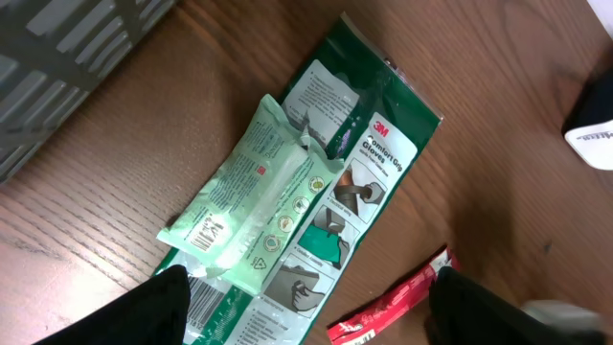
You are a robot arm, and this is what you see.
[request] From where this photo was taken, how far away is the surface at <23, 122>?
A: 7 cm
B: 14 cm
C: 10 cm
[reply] B: 14 cm
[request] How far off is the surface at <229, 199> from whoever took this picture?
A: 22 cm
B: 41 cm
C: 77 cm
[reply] A: 22 cm
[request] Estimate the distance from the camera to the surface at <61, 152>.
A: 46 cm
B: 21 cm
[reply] B: 21 cm
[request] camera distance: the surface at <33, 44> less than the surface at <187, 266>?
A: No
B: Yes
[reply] B: Yes
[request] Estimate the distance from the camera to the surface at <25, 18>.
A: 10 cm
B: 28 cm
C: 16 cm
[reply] A: 10 cm
